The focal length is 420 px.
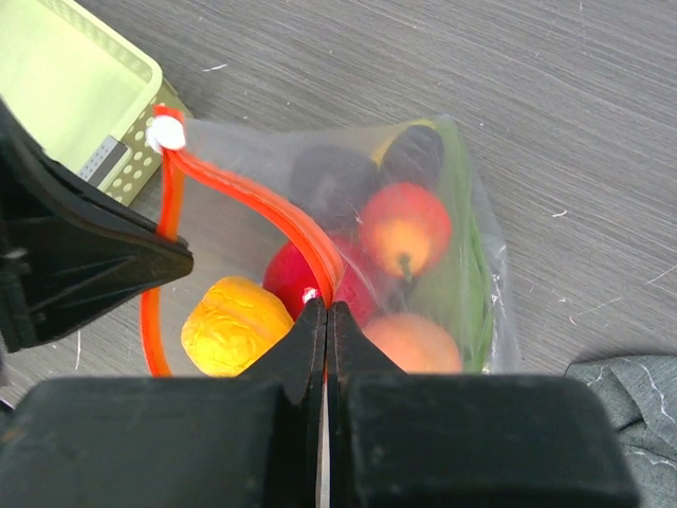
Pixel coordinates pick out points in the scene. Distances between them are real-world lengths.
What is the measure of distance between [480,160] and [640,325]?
186 mm

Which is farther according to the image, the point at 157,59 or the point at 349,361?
the point at 157,59

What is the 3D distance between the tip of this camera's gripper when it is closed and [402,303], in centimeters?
18.2

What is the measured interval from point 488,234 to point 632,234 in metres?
0.12

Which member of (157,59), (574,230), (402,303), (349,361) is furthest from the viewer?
(157,59)

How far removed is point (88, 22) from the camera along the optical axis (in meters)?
0.34

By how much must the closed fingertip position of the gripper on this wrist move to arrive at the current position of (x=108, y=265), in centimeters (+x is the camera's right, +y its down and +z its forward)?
(-9.6, -1.5, 3.1)

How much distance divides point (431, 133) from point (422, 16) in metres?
0.12

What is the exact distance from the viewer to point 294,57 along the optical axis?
0.39 meters

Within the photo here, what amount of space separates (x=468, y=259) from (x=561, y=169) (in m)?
0.11

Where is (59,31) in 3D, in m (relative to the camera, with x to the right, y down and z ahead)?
(-0.280, -0.234, 0.422)

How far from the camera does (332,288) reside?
0.14m

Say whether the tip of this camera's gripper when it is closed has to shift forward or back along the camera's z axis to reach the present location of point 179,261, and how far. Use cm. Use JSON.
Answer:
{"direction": "forward", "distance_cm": 6.2}

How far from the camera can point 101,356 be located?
1.248 ft

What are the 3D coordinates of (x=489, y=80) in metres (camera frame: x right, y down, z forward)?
(0.140, -0.159, 0.369)

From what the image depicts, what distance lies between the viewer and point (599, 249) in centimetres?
34.2

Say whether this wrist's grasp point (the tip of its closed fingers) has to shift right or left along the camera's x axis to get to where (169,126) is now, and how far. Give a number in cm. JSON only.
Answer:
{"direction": "left", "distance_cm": 6.9}

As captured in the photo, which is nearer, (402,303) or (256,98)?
(402,303)

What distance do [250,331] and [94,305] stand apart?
77 millimetres

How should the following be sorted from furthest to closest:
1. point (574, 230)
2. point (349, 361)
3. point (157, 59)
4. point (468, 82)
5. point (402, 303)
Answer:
point (157, 59) → point (468, 82) → point (574, 230) → point (402, 303) → point (349, 361)

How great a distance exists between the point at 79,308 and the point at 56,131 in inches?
12.50

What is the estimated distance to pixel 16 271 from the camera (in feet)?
0.48

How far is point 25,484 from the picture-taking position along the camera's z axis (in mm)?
30

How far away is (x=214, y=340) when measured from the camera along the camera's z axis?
0.734 ft

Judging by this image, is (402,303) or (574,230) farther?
(574,230)

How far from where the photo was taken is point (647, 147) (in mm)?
347

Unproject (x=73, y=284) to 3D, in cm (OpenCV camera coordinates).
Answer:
(-10.7, 1.0, 17.0)
